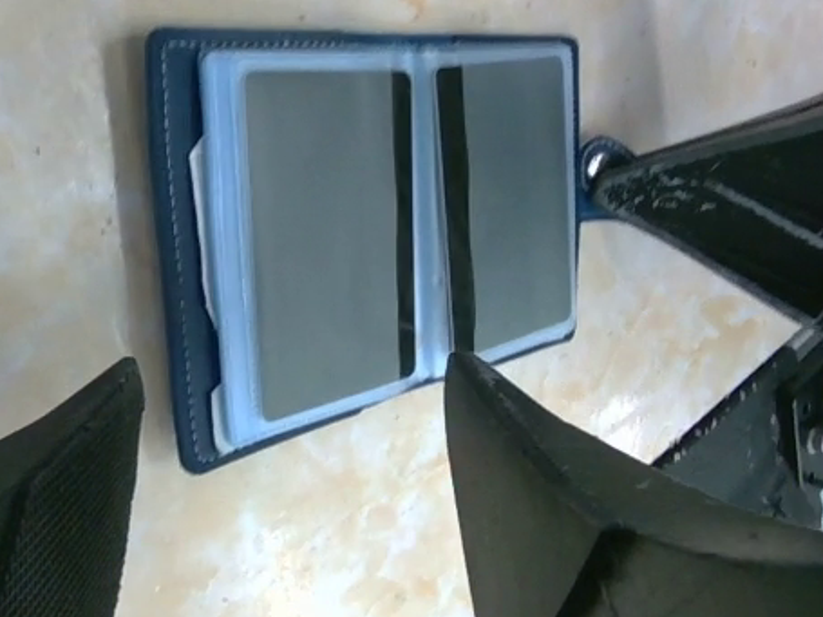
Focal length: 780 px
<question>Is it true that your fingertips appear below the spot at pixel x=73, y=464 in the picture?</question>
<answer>No.</answer>
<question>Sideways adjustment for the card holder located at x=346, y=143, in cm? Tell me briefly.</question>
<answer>Just about 1.2cm to the right.</answer>
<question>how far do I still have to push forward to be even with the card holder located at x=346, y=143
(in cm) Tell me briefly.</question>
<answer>Around 7.2cm forward.</answer>
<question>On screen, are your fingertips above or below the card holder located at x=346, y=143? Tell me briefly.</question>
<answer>The fingertips appear below the card holder located at x=346, y=143 in the photo.</answer>
